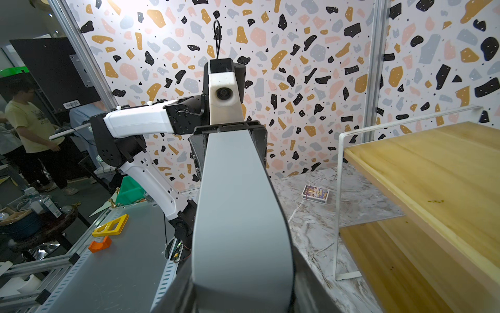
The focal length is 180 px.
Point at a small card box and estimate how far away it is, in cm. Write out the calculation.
Position in the image: (315, 192)
Edges: (303, 191), (327, 196)
Size in pixels = √((327 − 303)² + (196 − 191)²) = 25 px
Physical size ≈ 8.8 cm
Depth = focal length × physical size / size in pixels = 180 × 8.8 / 25 = 63.4 cm
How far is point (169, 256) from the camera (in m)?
0.578
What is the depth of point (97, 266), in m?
0.606
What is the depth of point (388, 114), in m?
0.672
